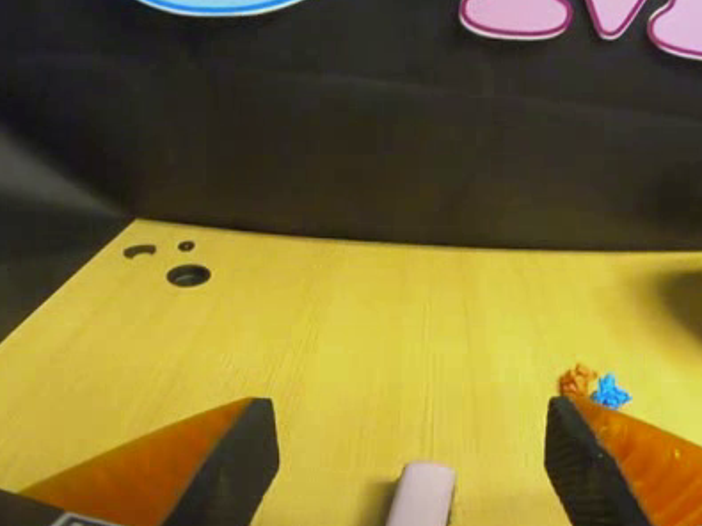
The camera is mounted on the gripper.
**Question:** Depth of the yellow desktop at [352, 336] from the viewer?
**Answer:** 23in.

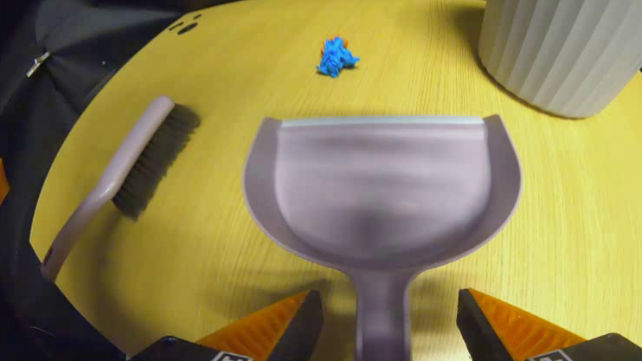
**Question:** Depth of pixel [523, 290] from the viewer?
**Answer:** 6in.

